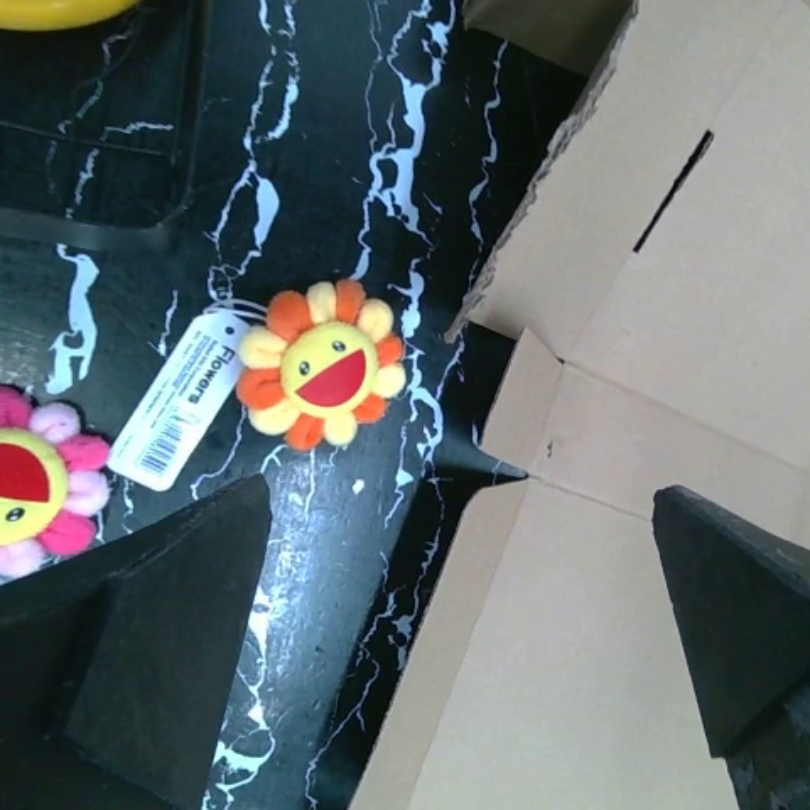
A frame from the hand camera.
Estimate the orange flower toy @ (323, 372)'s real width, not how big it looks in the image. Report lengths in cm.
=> I'd estimate 6.6 centimeters.
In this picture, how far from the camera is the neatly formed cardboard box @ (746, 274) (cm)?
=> Close to 33.0 centimeters.
